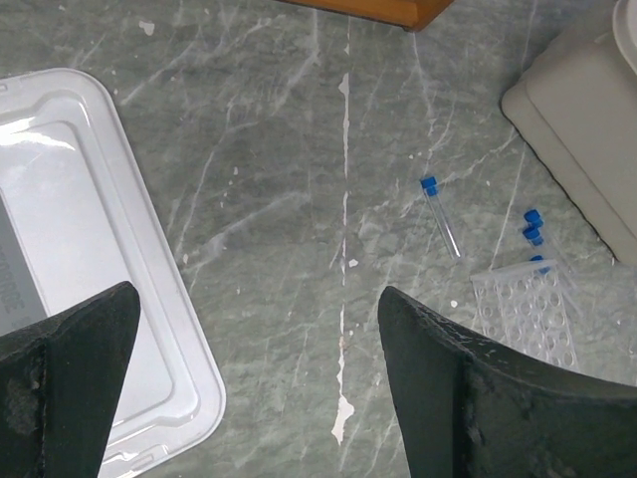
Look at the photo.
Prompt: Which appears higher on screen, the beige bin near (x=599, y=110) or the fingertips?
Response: the beige bin near (x=599, y=110)

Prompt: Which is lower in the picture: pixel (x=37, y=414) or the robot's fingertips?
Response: pixel (x=37, y=414)

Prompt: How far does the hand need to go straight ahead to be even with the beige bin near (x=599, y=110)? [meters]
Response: 0.242 m

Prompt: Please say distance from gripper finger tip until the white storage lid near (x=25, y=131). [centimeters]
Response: 24.4 cm

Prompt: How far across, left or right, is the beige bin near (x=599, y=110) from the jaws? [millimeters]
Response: right 284 mm

